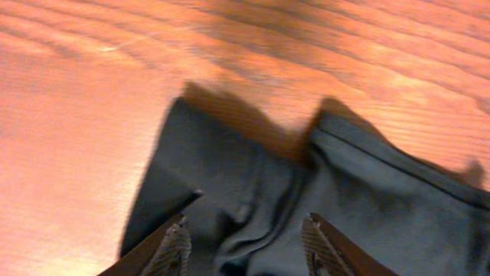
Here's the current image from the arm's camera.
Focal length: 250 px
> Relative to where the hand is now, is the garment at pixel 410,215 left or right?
right
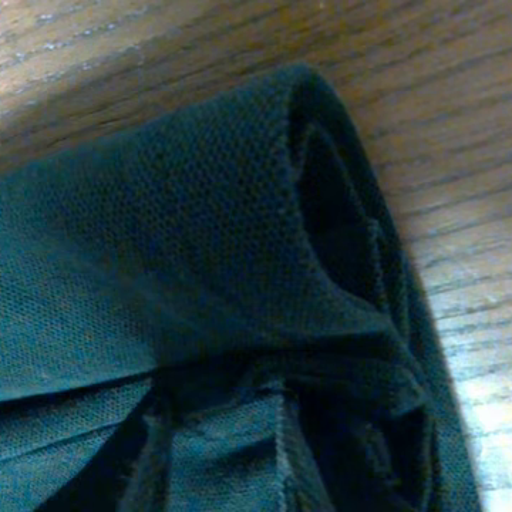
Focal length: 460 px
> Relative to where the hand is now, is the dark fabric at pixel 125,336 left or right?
left
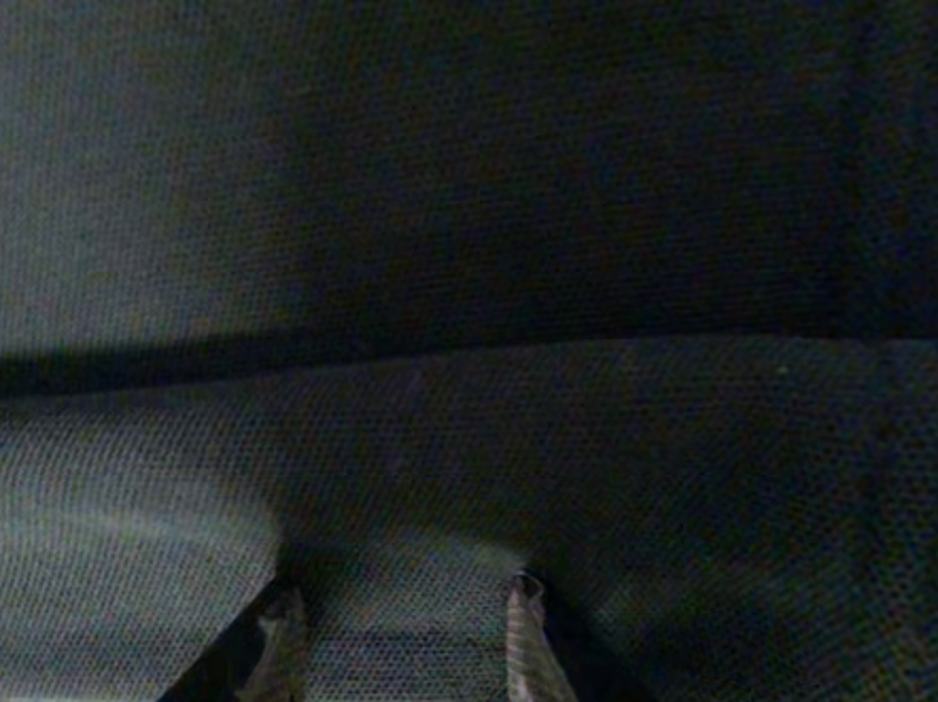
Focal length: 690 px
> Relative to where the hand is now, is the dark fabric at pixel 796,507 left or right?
right
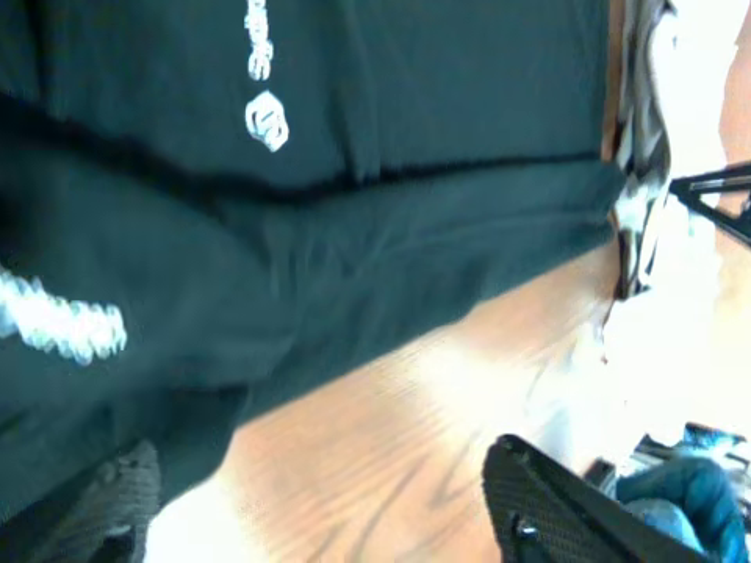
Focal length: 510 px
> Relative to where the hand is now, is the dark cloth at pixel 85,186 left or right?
left
